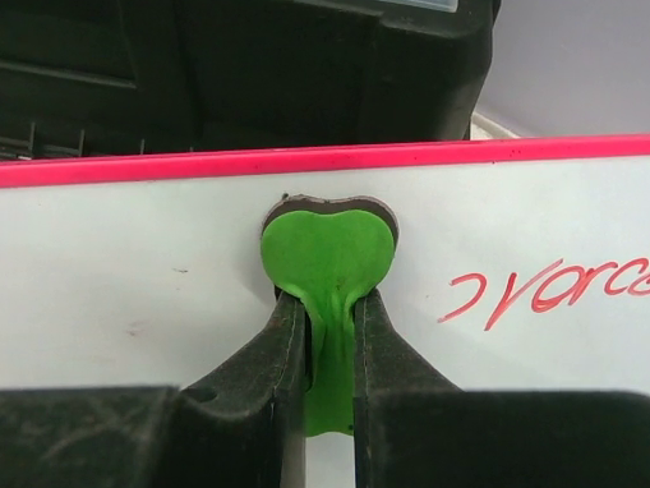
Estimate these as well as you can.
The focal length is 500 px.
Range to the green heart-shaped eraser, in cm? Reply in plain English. The green heart-shaped eraser appears at a camera distance of 12.8cm.
